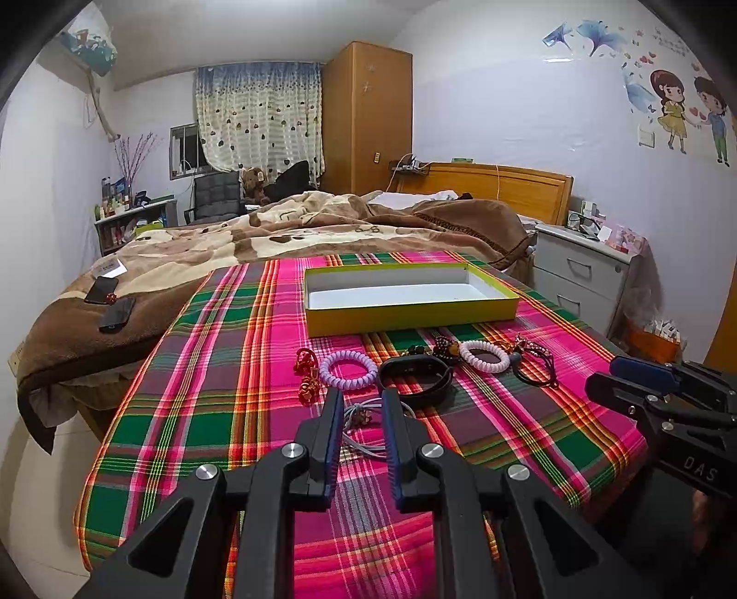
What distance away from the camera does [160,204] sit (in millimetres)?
1713

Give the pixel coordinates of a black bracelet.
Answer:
(414, 379)

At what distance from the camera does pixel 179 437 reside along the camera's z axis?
0.558 ft

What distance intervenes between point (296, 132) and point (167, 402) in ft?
9.480

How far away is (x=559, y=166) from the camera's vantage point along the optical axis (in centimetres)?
104.4

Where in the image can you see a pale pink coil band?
[484,356]

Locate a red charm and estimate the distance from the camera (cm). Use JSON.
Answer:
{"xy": [308, 392], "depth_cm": 21.9}

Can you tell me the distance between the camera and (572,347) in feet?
0.964

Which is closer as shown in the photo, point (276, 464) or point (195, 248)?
point (276, 464)

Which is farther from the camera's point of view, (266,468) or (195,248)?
(195,248)

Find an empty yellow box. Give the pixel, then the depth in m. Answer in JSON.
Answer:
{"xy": [409, 307], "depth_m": 0.312}

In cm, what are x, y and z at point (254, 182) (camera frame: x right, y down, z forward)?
(-101.5, -127.9, 221.7)

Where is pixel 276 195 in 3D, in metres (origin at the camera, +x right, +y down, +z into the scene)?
(-0.784, -1.121, 2.229)

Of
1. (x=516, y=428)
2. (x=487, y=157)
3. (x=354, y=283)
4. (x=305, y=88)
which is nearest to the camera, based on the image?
(x=516, y=428)

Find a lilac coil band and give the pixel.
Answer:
(348, 371)

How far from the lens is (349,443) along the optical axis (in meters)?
0.179

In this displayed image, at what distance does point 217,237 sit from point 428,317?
3.345 feet

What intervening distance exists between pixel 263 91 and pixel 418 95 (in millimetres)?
1462

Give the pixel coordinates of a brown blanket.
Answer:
[276,230]

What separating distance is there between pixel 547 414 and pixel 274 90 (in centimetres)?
310.3

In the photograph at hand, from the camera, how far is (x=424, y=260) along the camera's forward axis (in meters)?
0.583

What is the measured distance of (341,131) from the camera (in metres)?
1.997

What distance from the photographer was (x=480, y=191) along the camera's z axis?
1.488 m
